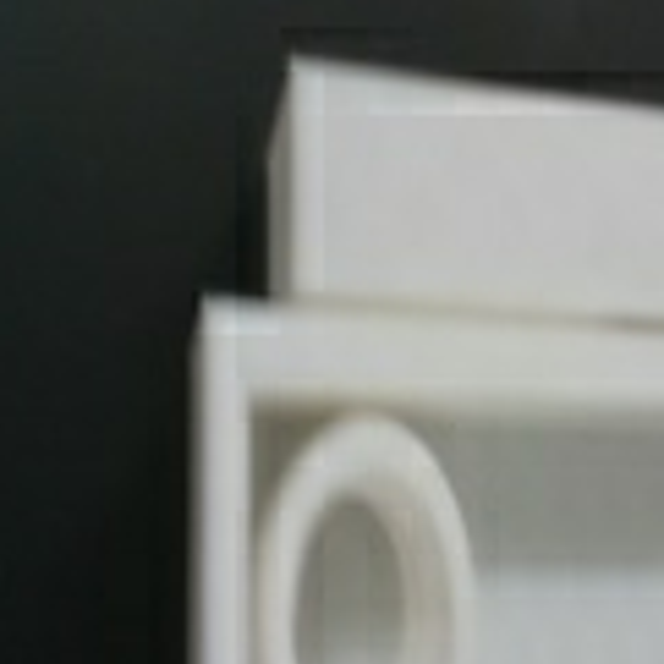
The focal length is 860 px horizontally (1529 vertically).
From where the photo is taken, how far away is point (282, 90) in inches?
6.63

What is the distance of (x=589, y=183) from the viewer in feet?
0.479

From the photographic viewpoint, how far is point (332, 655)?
15.5cm

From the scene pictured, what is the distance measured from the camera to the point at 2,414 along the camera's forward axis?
6.02 inches

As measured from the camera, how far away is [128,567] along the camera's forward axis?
0.507ft

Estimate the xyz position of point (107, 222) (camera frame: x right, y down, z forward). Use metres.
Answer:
(-0.041, -0.011, 0.160)

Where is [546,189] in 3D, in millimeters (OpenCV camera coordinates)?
(36, -14, 144)

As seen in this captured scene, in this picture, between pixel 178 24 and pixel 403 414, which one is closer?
pixel 403 414

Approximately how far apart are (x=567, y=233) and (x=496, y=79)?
3.9 cm

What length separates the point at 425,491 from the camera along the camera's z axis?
13.6 cm

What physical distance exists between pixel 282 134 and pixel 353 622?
0.166ft

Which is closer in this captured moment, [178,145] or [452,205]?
[452,205]

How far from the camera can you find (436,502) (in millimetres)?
136

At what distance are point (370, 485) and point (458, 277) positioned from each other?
0.024 metres

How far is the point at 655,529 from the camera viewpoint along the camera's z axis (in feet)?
0.562

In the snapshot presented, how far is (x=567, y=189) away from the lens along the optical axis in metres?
0.145

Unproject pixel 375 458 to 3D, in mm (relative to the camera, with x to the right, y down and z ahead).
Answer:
(7, 11, 136)

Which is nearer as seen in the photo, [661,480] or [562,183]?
[562,183]

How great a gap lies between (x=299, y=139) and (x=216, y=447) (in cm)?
3.0

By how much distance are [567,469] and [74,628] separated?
0.306 ft
